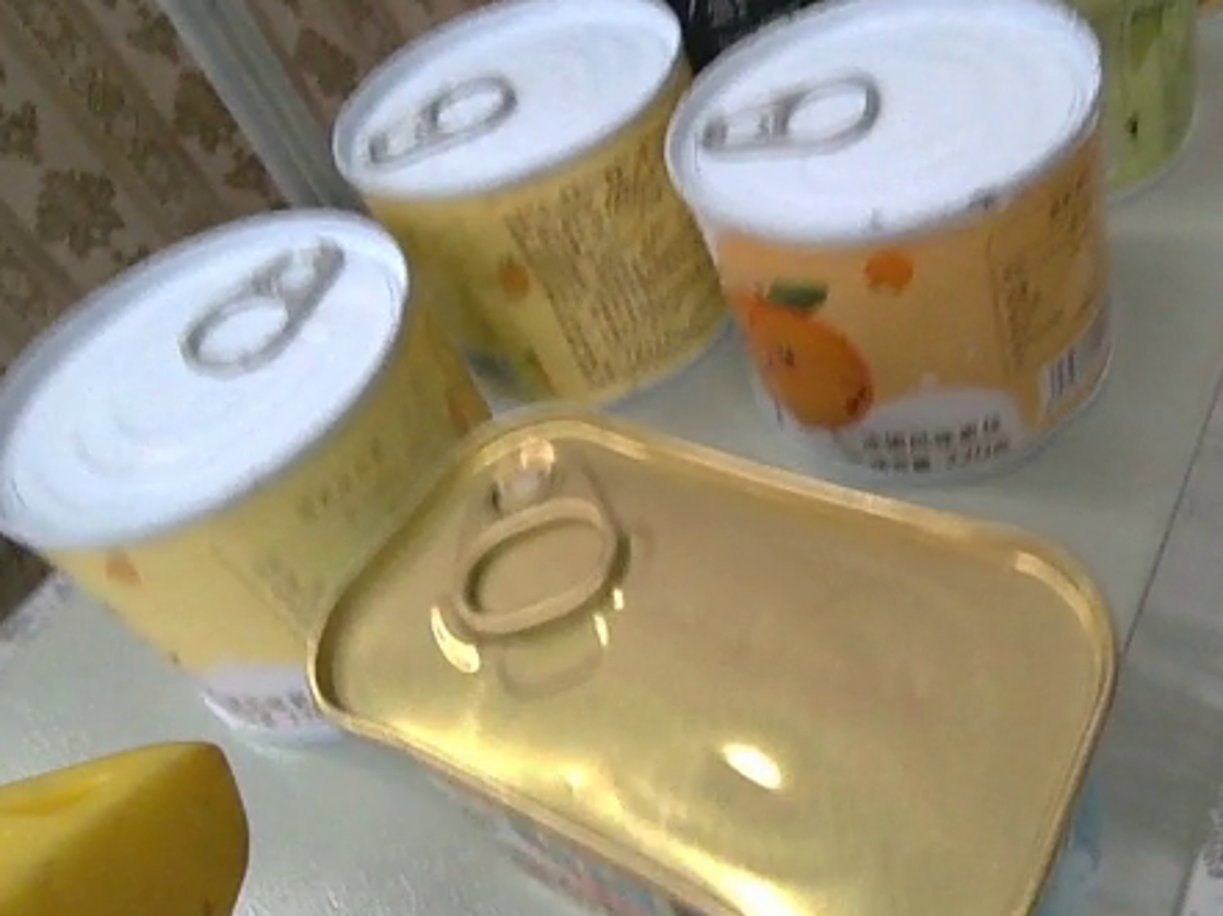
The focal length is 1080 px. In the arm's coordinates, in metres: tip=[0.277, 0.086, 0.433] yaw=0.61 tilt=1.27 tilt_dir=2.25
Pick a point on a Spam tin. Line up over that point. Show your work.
Spam tin: pixel (778, 715)
Spot straight below the gripper: (828, 888)
Offset right in the image ≈ -0.005 m
Offset up in the image ≈ 0.019 m
Image right, in the arm's axes = (cos(yaw), sin(yaw)) = (cos(0.61), sin(0.61)) = (0.820, 0.573)
Image up, in the arm's axes = (-sin(yaw), cos(yaw)) = (-0.573, 0.820)
Move = offset right × image right + offset up × image up = -0.005 × (0.820, 0.573) + 0.019 × (-0.573, 0.820) = (-0.015, 0.013) m
New position = tip + move = (0.277, 0.086) + (-0.015, 0.013) = (0.262, 0.099) m
Distance to move = √((-0.015)² + 0.013²) = 0.01985 m
Lined up before the move (within 0.02 m)? 0.01985 < 0.02, so yes
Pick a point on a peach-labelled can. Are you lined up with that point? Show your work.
Peach-labelled can: pixel (884, 161)
Spot straight below the gripper: (828, 888)
Offset right in the image ≈ 0.017 m
Offset up in the image ≈ 0.106 m
Image right, in the arm's axes = (cos(yaw), sin(yaw)) = (cos(0.61), sin(0.61)) = (0.820, 0.573)
Image up, in the arm's axes = (-sin(yaw), cos(yaw)) = (-0.573, 0.820)
Move = offset right × image right + offset up × image up = 0.017 × (0.820, 0.573) + 0.106 × (-0.573, 0.820) = (-0.047, 0.097) m
New position = tip + move = (0.277, 0.086) + (-0.047, 0.097) = (0.230, 0.183) m
Distance to move = √((-0.047)² + 0.097²) = 0.108 m
Lined up (within 0.02 m)? 0.108 ≥ 0.02, so no
